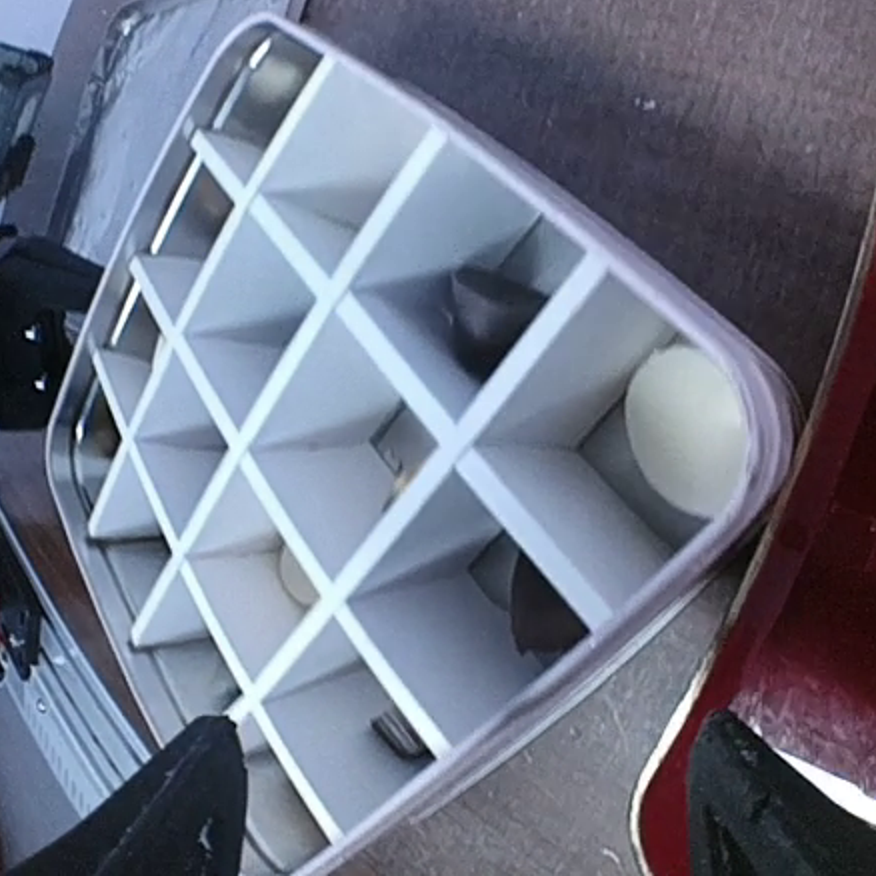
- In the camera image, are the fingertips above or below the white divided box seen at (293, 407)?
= below
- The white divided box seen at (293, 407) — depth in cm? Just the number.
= 15.1
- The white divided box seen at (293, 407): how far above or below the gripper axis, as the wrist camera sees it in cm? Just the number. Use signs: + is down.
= -2.3
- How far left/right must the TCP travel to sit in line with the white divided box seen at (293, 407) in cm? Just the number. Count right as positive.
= -3.8
